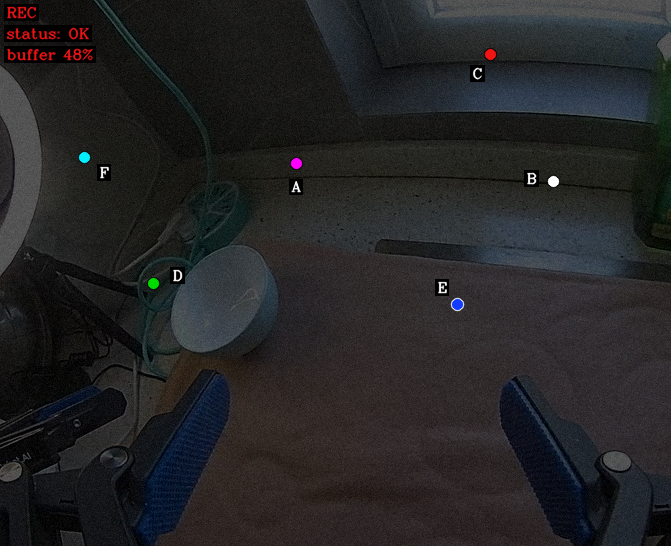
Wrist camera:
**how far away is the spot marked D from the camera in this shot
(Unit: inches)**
21

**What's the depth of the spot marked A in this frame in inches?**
21

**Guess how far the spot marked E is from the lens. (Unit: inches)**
13

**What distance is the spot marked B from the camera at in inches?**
15

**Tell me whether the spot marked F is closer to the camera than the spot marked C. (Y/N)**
N

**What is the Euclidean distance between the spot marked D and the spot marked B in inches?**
21

